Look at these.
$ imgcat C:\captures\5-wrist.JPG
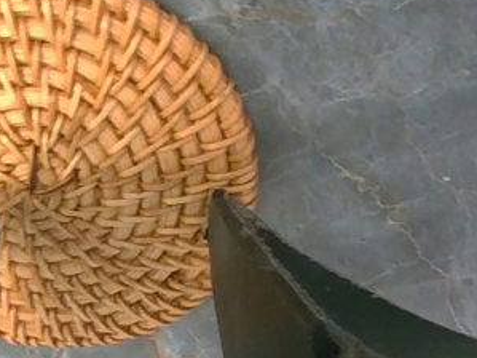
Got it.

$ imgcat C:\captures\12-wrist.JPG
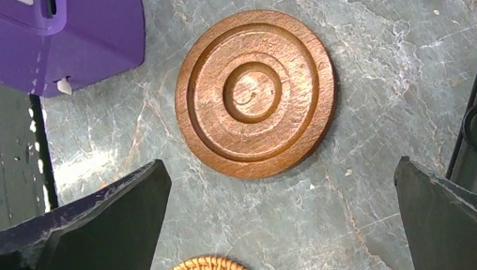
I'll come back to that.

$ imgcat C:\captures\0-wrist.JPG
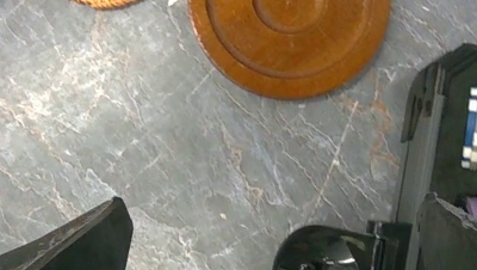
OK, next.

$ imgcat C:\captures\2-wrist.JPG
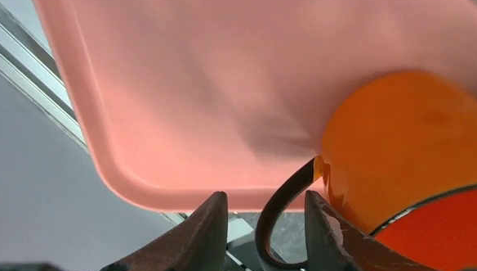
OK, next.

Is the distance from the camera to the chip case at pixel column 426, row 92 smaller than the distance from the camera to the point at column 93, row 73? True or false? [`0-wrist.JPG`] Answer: true
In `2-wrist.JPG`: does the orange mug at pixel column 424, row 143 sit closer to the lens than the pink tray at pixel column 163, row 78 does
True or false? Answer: true
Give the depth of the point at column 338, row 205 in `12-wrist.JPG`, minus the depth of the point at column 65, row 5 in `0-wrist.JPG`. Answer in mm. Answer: -50 millimetres
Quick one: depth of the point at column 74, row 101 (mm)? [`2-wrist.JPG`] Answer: 173 millimetres
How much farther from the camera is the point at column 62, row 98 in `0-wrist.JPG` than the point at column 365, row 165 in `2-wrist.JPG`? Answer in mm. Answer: 159 millimetres
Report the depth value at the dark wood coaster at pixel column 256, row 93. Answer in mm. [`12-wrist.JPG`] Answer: 264 millimetres
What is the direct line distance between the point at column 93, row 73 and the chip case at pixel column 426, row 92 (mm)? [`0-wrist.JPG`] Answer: 176 millimetres
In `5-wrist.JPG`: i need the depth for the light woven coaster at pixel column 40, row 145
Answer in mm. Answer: 142 millimetres
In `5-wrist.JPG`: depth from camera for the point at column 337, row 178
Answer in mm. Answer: 161 millimetres
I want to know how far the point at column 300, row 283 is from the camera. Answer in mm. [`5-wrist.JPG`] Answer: 97 millimetres
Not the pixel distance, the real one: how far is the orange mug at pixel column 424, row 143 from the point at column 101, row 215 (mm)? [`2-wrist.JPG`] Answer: 217 millimetres
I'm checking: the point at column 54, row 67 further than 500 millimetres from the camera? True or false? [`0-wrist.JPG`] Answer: false
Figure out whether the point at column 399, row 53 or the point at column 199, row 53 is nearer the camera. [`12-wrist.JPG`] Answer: the point at column 399, row 53
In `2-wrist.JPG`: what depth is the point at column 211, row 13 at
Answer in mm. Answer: 157 millimetres
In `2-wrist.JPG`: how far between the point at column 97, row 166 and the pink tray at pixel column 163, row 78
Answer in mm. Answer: 62 millimetres
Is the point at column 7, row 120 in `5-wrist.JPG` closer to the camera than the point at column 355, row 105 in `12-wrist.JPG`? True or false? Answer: true
